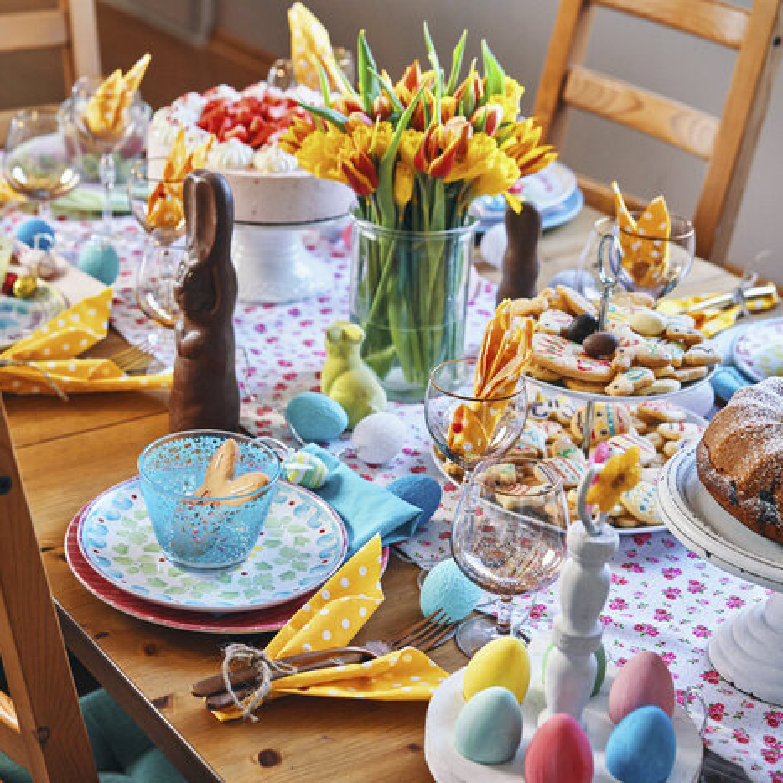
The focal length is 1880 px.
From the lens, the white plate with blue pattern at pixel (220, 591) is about 1.40 m away.
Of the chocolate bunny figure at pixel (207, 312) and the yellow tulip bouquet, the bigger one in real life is the yellow tulip bouquet.
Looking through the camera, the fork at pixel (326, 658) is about 1.34 m away.
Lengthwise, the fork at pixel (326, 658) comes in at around 0.20 m.
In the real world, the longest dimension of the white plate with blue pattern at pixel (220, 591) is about 0.20 m.
